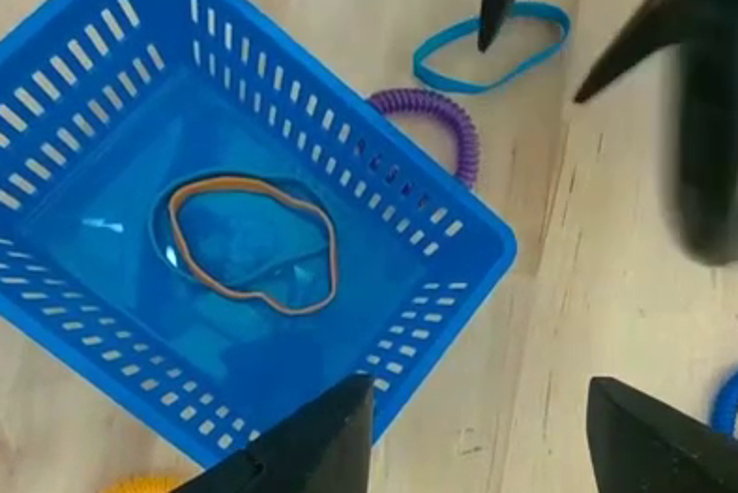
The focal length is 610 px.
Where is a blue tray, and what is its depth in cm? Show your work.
Location: (19, 124)
Endpoints: (68, 364), (307, 53)
Size in the image = sqrt((307 - 68)**2 + (364 - 53)**2) = 392 px
True size ~ 11.3 cm
Distance from the camera = focal length * true size / size in the image = 610 * 11.3 / 392 = 17.6 cm
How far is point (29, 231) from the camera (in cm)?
21.2
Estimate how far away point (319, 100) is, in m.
0.198
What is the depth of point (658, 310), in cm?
27.3
